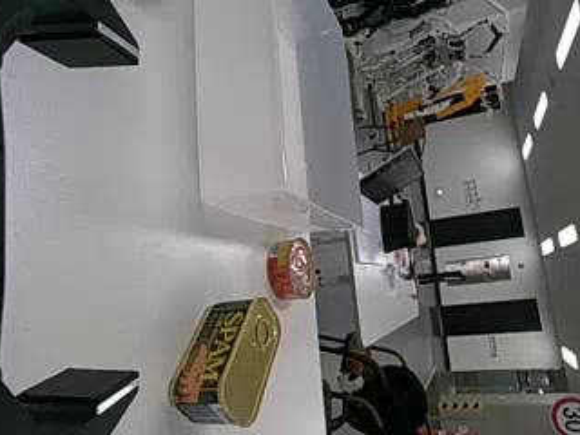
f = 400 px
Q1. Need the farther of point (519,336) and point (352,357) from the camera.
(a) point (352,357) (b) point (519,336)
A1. b

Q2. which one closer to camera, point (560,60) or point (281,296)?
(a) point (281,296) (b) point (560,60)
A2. a

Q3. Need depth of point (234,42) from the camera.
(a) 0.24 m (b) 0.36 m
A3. b

